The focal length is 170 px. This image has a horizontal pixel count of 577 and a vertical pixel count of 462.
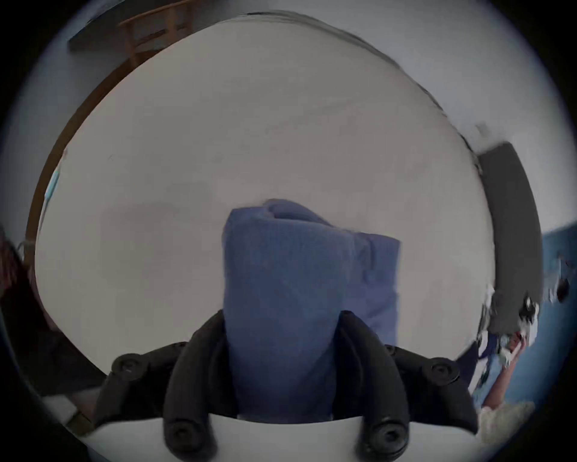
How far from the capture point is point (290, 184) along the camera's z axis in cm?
19.7

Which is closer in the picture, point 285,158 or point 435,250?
point 285,158

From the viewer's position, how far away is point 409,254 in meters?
0.240

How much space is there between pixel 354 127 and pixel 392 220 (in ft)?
0.576

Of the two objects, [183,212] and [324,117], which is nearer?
[183,212]

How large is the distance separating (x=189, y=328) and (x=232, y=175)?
0.172 meters

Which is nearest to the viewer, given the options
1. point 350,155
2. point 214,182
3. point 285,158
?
point 214,182

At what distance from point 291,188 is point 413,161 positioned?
0.318 meters

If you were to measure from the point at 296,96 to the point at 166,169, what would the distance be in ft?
0.773

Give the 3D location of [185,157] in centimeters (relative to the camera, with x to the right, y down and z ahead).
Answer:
(-12.2, -8.8, 16.7)

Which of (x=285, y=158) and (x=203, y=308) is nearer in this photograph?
(x=203, y=308)

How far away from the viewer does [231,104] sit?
0.196 meters

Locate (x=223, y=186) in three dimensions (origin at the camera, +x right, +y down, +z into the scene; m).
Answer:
(-0.071, -0.049, 0.175)

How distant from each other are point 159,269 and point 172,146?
14.7 centimetres

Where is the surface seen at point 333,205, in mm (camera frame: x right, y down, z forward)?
(56, -33, 209)

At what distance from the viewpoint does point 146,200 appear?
0.146 meters

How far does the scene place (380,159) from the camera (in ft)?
0.847

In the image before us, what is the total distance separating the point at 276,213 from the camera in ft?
0.597

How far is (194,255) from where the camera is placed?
6.06 inches

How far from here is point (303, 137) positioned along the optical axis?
0.712 feet

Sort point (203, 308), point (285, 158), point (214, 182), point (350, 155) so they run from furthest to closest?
1. point (350, 155)
2. point (285, 158)
3. point (214, 182)
4. point (203, 308)

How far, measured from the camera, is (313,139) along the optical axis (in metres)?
0.222

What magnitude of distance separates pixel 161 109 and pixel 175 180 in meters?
0.138
